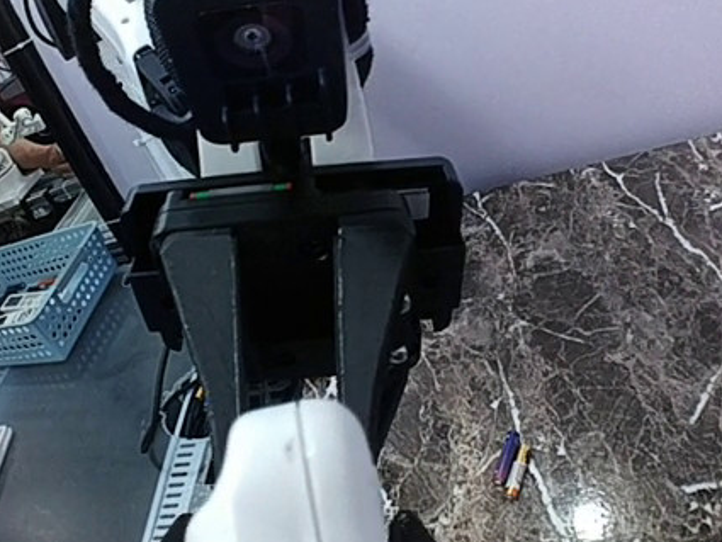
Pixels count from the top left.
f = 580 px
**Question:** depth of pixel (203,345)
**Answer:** 0.13 meters

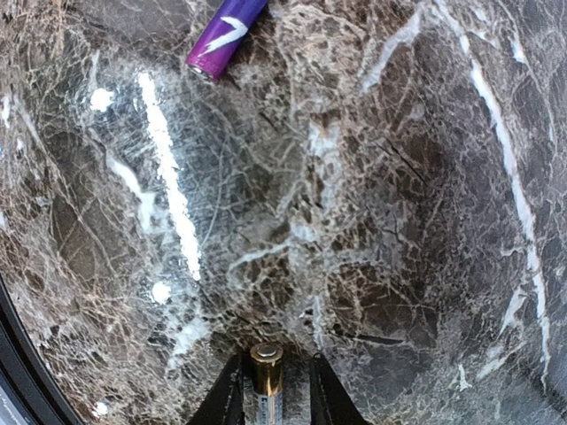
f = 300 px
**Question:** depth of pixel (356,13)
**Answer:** 0.07 meters

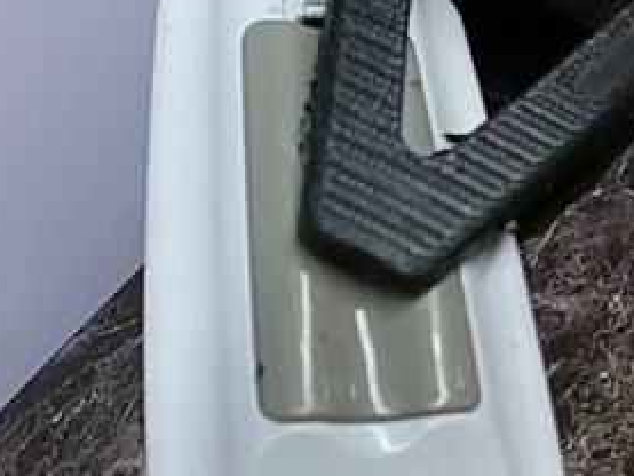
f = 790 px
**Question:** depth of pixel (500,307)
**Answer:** 0.09 meters

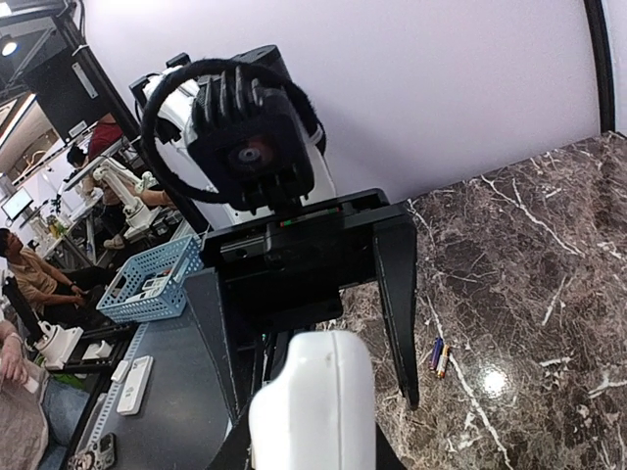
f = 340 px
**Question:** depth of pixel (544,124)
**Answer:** 0.57 meters

